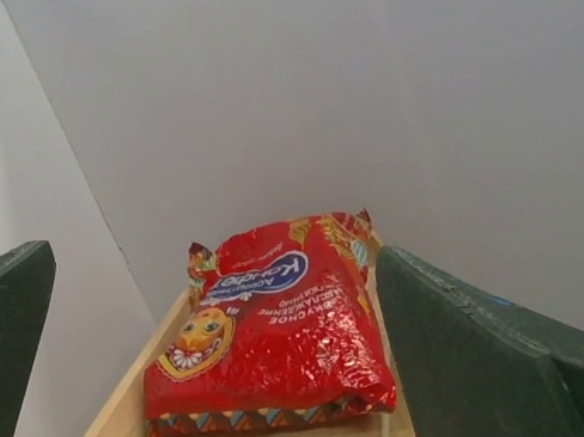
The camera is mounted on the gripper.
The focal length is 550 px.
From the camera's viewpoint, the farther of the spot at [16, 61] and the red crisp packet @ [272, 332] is the spot at [16, 61].
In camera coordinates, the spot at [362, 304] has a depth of 429 millimeters.
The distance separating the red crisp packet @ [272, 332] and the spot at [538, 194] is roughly 344 millimeters.
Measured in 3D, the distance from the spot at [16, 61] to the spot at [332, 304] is 439 millimeters.
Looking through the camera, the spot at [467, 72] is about 563 millimeters away.
